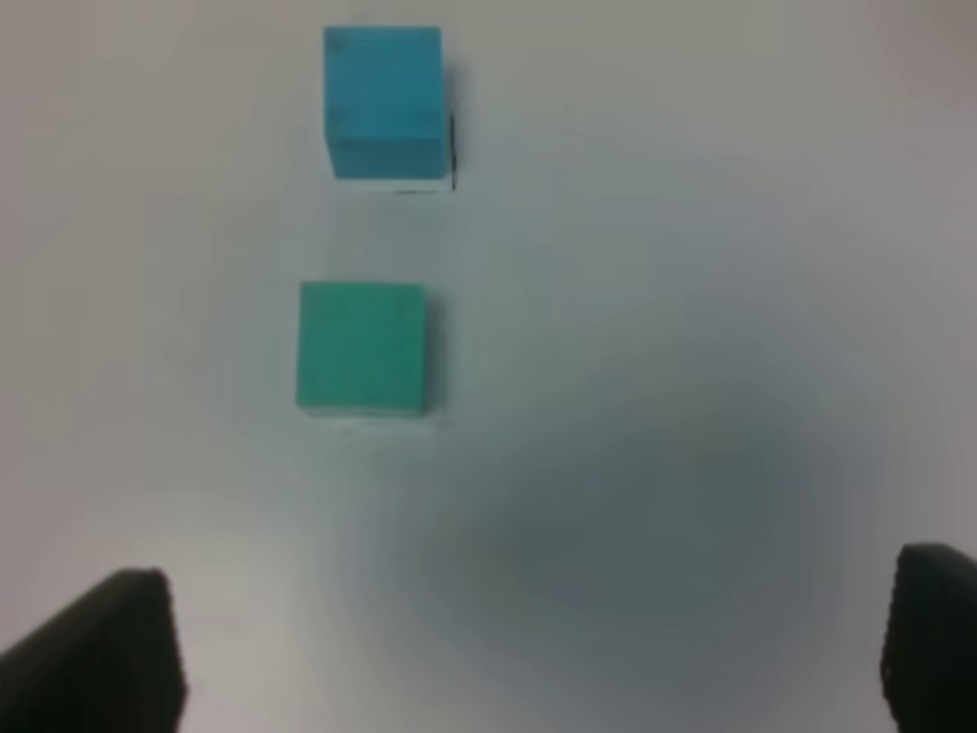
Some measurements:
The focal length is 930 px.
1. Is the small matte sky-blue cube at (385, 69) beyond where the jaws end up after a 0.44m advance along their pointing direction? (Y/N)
N
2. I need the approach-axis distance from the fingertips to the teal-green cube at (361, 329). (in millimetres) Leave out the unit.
179
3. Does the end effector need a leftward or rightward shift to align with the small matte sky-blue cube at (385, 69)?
left
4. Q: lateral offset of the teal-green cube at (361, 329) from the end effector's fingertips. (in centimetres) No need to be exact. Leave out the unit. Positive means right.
-4
